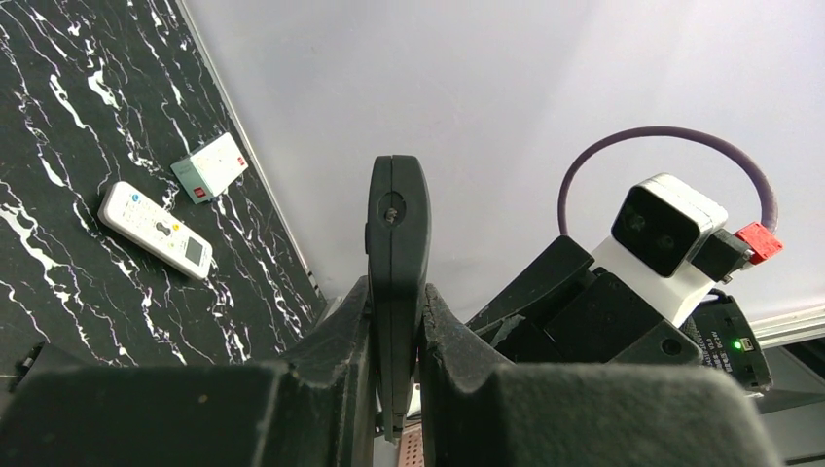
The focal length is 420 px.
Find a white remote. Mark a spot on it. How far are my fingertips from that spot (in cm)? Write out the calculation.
Where the fingertips would meet: pixel (398, 287), depth ~ 14.9 cm
White remote: pixel (129, 213), depth ~ 40.2 cm
Ahead = object depth - fingertip depth = 40.2 - 14.9 = 25.3 cm
Right of the fingertips ~ -26.3 cm
Down from the fingertips ~ -4.1 cm
Distance = sqrt(ahead**2 + right**2 + down**2) = sqrt(25.3**2 + (-26.3)**2 + (-4.1)**2) = 36.7 cm
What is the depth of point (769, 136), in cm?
65.8
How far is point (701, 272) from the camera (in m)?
0.215
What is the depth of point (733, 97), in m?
0.641
